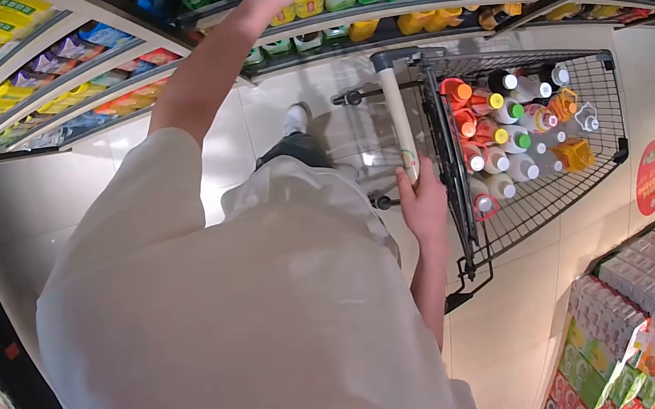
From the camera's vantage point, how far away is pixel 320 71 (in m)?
1.349

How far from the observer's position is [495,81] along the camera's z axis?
0.775 meters

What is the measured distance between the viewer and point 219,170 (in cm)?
150.6

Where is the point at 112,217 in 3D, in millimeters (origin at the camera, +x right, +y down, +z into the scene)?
(-151, 13, 194)

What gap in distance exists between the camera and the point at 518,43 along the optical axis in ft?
4.219

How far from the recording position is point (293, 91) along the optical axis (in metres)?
1.382

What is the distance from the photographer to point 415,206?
50.5 centimetres

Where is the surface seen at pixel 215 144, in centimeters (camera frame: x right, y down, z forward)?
(-51.9, -27.3, 143.2)

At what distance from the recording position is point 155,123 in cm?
33.2

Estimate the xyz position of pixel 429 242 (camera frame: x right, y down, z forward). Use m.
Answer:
(0.160, 0.062, 0.494)

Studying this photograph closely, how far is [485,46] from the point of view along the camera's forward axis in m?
1.282

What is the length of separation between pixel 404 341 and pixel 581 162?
81.3 centimetres

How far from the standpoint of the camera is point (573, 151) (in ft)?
2.404

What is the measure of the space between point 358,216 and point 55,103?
1.043m

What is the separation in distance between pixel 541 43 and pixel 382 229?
150.7cm
